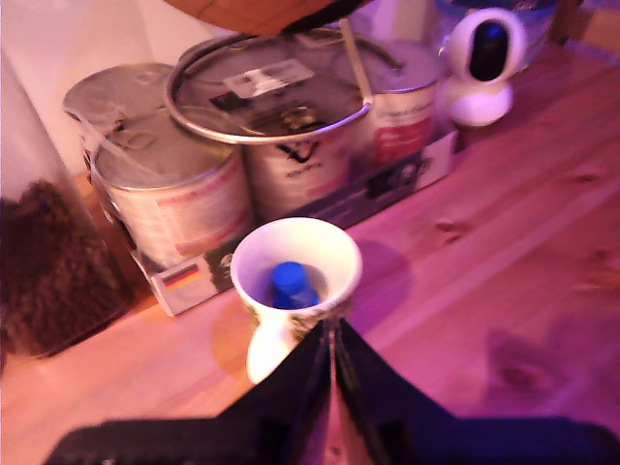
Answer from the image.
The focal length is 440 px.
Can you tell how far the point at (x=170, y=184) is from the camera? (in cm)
28.4cm.

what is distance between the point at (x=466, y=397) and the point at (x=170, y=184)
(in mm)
~241mm

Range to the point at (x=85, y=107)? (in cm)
About 35.3cm.

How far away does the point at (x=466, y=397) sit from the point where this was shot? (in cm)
The point at (x=466, y=397) sits about 29.6cm away.

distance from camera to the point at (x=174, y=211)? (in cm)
It's 29.7cm away.

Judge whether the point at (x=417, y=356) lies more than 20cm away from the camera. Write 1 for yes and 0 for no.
1

